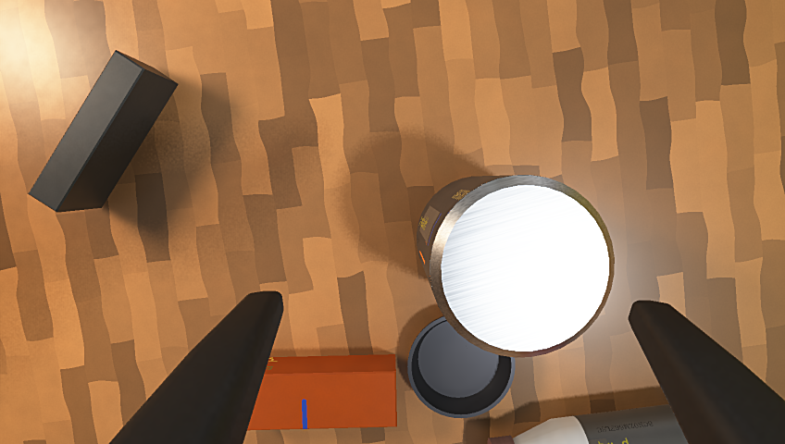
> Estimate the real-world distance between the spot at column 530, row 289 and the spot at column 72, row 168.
9.2 inches
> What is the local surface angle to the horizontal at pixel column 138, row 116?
90 deg
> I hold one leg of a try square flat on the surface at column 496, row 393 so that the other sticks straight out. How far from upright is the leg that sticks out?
72 deg
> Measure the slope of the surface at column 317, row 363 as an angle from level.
90 deg
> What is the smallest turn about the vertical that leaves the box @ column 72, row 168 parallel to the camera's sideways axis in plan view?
56 deg
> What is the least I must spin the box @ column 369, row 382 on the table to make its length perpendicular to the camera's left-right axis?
87 deg
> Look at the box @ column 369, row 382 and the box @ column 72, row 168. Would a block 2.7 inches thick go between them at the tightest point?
yes
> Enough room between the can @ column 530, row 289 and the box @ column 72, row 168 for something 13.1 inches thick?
no
